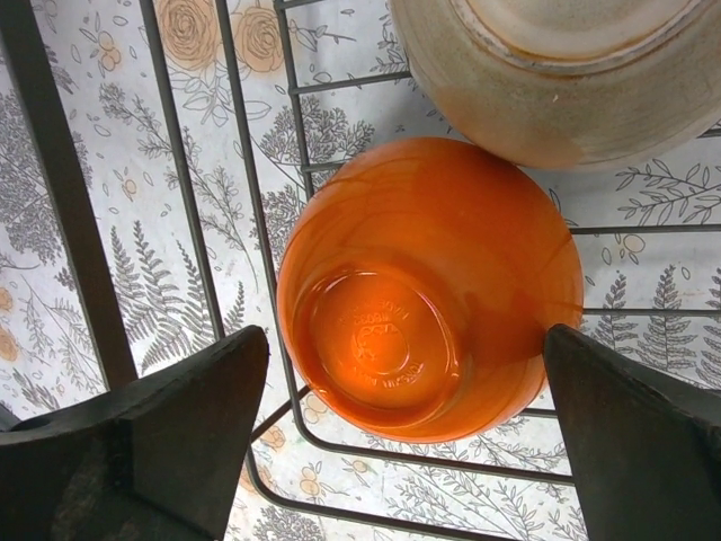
how far away is the orange bowl at x=427, y=287 from the camera in this shot
Tell me briefly.
I'd say 136 mm.
The point at x=196, y=399 — depth? Tell me briefly.
Approximately 104 mm.
How far off is the point at x=156, y=92 from whoever took this picture? Tell me briefly.
The depth is 252 mm.
How far into the scene is the point at x=433, y=247, counting from the camera? Tell me briefly.
It's about 141 mm away.
